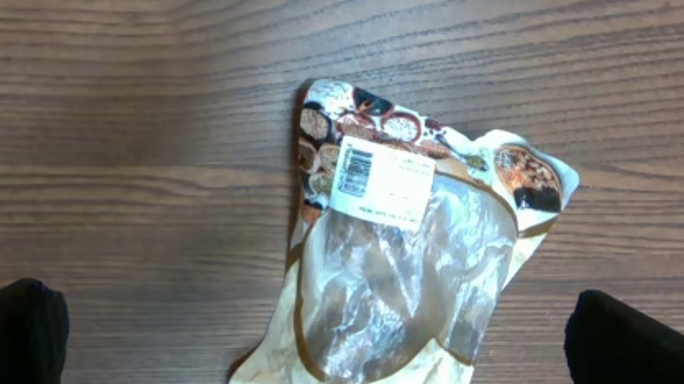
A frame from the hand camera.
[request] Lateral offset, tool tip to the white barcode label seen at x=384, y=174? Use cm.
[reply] Just about 3.6 centimeters to the right.
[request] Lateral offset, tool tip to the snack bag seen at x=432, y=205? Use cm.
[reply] Just about 6.1 centimeters to the right.
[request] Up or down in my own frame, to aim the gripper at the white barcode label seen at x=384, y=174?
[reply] You'd move down.
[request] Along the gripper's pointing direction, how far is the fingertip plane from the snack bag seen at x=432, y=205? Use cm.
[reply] Still 15.5 centimeters.
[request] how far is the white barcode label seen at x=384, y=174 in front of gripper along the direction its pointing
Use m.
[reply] Estimated 0.161 meters.
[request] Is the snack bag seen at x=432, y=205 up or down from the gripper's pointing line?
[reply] Go down.
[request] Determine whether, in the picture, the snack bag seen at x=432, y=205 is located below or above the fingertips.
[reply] In the picture, the snack bag seen at x=432, y=205 is above the fingertips.
